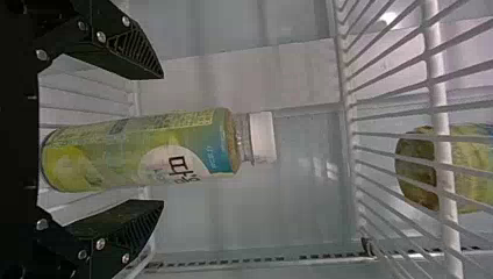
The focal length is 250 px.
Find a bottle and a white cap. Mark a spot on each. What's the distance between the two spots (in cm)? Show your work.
Bottle: pixel (174, 148), depth: about 17.6 cm
White cap: pixel (261, 119), depth: about 18.5 cm
Offset across the image: about 6.4 cm
Depth offset = 18.5 - 17.6 = 0.9 cm
Distance = sqrt(offset across the image^2 + depth offset^2) = sqrt(6.4^2 + 0.9^2) = 6.5 cm
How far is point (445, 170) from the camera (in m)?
0.15
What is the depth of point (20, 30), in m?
0.08
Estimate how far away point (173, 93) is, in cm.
34.0
